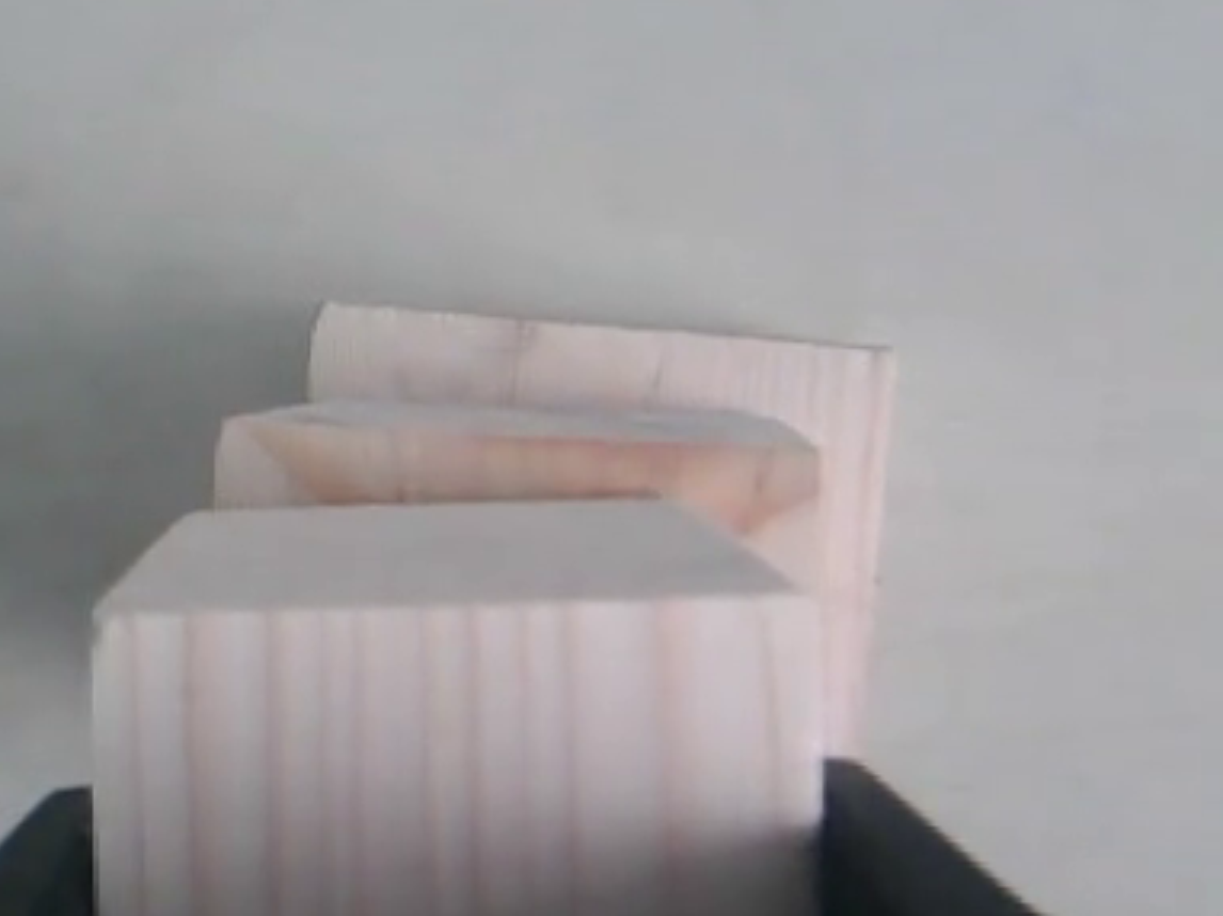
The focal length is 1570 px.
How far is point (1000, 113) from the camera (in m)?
0.28
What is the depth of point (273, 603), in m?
0.11
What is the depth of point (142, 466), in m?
0.31
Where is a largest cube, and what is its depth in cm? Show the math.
Position in the image: (456, 783)
Edge pixels: (97, 893), (811, 893)
Span in the image = 811 − 97 = 714 px
Real span ≈ 4.7 cm
Depth = focal length × real span / span in the image = 1570 × 4.7 / 714 = 10.3 cm
